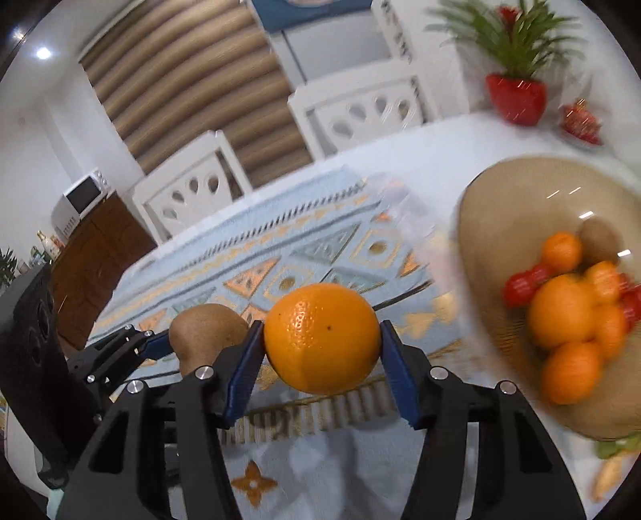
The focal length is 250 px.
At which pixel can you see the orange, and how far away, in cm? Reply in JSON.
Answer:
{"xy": [323, 338], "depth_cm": 9.6}

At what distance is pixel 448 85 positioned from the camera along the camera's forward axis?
465 mm

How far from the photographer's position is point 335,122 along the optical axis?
53.7cm

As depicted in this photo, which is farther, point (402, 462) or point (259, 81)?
point (259, 81)

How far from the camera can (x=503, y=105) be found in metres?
0.34

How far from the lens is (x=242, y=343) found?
9.6cm

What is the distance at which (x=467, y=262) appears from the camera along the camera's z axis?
14.8 cm

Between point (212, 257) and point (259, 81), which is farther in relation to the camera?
point (259, 81)

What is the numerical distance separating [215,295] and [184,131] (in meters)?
1.66

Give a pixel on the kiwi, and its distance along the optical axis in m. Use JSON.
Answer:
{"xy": [206, 334], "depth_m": 0.132}

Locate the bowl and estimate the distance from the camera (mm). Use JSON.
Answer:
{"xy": [521, 200], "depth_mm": 182}

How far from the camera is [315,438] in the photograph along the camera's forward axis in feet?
0.49

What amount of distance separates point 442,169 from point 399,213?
0.15m

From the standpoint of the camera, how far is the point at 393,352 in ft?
0.31

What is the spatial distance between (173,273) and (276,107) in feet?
4.86

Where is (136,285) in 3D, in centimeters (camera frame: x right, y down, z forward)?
(-41.3, 4.9, 44.1)

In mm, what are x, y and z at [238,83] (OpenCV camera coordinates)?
(-545, -1193, 1243)

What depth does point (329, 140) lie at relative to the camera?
55.8cm

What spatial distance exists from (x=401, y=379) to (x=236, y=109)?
1.78 meters

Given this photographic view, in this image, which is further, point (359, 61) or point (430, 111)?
point (359, 61)
